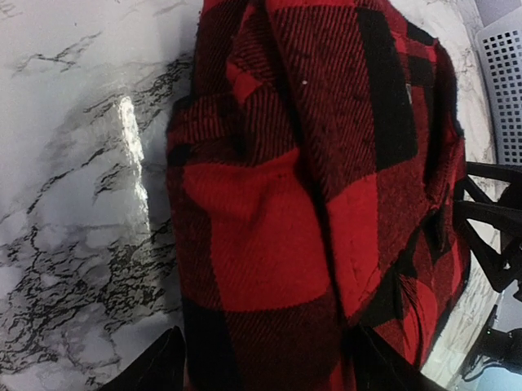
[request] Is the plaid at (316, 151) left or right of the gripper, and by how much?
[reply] 1.1 centimetres right
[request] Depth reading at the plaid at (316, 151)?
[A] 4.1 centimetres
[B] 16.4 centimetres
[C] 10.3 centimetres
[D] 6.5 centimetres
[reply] [D] 6.5 centimetres
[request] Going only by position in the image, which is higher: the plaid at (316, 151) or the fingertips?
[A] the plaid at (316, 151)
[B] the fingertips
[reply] [A] the plaid at (316, 151)
